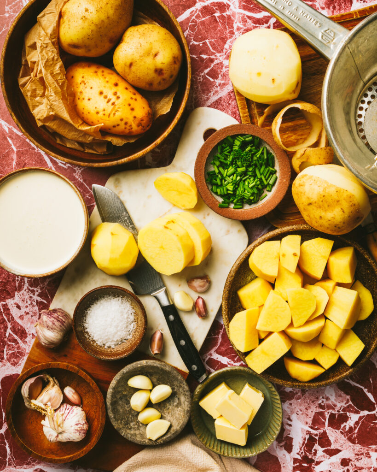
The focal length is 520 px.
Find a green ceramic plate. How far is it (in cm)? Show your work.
Location: (258, 425)
Endpoints: (194, 391), (277, 433)
Size in pixels = sqrt((277 - 194)^2 + (433 - 391)^2) = 93 px
True size ≈ 10.7 cm
Depth = focal length * true size / size in pixels = 520 * 10.7 / 93 = 59.8 cm
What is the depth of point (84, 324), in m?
0.58
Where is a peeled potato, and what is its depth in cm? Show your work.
Location: (265, 66)
Endpoints: (243, 34), (290, 99)
Size in pixels = sqrt((290 - 243)^2 + (99 - 34)^2) = 80 px
True size ≈ 8.3 cm
Depth = focal length * true size / size in pixels = 520 * 8.3 / 80 = 54.0 cm
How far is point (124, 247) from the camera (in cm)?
56.4
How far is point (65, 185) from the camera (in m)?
0.57
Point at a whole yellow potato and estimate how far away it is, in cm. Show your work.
Location: (107, 99)
Endpoints: (67, 69), (148, 129)
Size in pixels = sqrt((148 - 67)^2 + (129 - 69)^2) = 101 px
True size ≈ 10.5 cm
Depth = focal length * true size / size in pixels = 520 * 10.5 / 101 = 54.1 cm
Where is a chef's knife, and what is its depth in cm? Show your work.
Location: (150, 282)
Endpoints: (95, 184), (202, 380)
Size in pixels = sqrt((202 - 95)^2 + (380 - 184)^2) = 223 px
True size ≈ 25.7 cm
Depth = focal length * true size / size in pixels = 520 * 25.7 / 223 = 59.9 cm
